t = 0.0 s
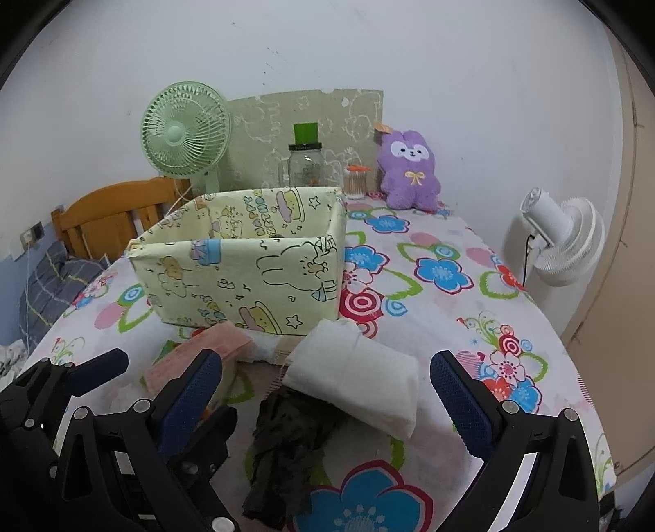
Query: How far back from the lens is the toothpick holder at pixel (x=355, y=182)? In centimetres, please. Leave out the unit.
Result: 55.5
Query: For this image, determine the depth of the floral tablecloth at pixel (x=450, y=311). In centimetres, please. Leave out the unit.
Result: 24.3
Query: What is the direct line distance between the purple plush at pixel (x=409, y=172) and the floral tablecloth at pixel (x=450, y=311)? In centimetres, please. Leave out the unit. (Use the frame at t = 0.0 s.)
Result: 36.2
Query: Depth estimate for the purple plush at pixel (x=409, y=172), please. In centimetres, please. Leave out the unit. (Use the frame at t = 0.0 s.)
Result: 48.5
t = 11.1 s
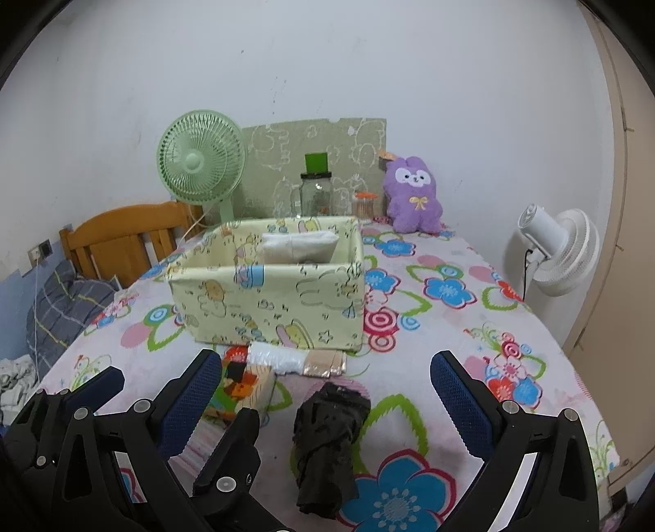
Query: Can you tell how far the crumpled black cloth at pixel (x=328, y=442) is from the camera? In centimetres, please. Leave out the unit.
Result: 12.9
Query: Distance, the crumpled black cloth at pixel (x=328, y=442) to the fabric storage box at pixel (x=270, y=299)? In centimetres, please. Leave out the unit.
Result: 13.1
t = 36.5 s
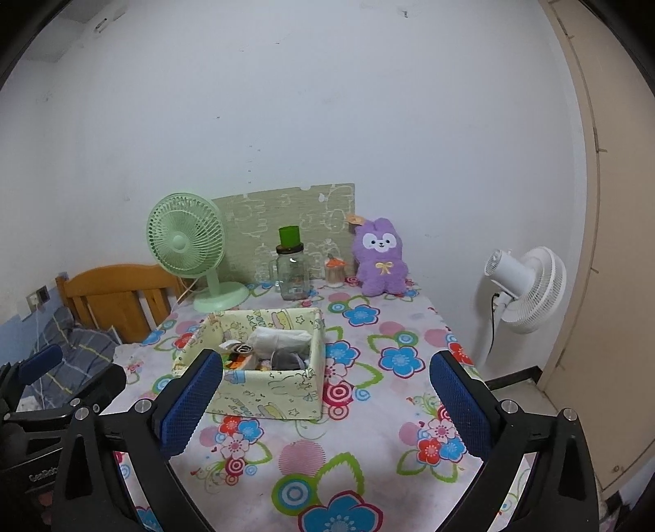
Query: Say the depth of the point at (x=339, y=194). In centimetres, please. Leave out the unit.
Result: 69.4
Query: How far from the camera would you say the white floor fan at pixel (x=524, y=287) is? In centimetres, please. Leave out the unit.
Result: 58.2
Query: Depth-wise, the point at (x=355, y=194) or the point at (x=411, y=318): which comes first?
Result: point at (x=411, y=318)
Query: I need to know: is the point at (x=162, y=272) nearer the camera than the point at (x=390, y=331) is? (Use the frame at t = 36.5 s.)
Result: No.
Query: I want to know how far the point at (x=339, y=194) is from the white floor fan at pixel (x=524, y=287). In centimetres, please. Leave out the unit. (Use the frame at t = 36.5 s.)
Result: 62.4
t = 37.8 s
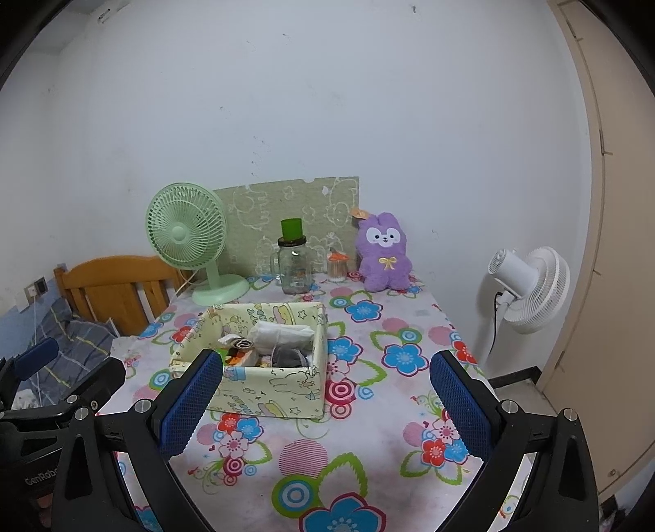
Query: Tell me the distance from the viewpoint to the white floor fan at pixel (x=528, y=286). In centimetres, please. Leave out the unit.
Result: 57.0
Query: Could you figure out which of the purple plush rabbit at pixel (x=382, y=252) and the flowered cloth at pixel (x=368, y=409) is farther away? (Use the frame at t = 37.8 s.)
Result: purple plush rabbit
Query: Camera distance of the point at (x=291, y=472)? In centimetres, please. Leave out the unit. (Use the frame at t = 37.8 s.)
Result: 22.6
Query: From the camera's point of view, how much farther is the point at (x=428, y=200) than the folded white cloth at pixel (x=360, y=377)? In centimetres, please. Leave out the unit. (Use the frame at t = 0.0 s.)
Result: 34.7
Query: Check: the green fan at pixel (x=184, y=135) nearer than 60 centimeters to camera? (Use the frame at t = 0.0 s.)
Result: Yes.
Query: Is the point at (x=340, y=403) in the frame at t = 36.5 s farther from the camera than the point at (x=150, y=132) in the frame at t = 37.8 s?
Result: No.
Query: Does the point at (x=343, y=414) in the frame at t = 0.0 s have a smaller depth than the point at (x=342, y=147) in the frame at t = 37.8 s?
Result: Yes.
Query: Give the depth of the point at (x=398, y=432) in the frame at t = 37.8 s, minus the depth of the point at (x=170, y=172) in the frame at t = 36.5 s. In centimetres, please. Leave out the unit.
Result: -38.3
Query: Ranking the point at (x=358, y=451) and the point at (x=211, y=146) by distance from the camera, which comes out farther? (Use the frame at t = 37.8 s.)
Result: point at (x=211, y=146)
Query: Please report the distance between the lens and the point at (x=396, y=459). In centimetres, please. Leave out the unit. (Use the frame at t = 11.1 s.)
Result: 14.5
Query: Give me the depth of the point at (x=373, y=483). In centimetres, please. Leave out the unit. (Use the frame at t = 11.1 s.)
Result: 13.0
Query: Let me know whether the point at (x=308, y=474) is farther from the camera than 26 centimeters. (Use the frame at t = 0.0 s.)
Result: No.
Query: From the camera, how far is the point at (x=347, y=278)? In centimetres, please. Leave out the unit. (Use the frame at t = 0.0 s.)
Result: 30.3
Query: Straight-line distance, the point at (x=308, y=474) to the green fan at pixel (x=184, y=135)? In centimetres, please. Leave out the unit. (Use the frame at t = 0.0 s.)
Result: 53.5
